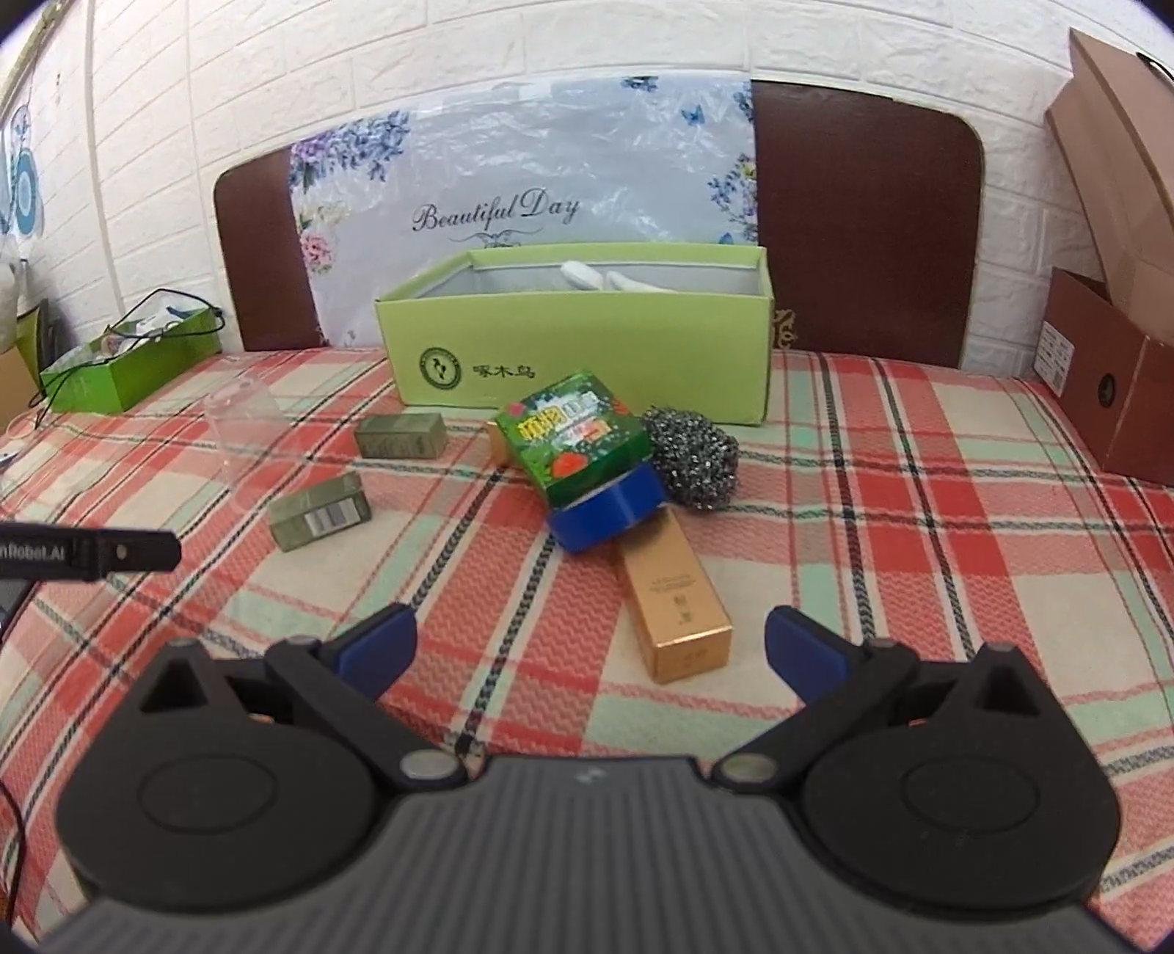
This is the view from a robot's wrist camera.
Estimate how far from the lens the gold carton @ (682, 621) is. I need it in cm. I'd estimate 20.0 cm.
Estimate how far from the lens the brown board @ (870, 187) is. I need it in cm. I'd estimate 37.0 cm.
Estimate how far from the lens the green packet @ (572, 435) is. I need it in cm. I'd estimate 27.8 cm.
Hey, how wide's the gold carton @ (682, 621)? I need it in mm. Something like 33 mm.
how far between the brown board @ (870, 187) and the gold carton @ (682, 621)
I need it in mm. approx 400 mm
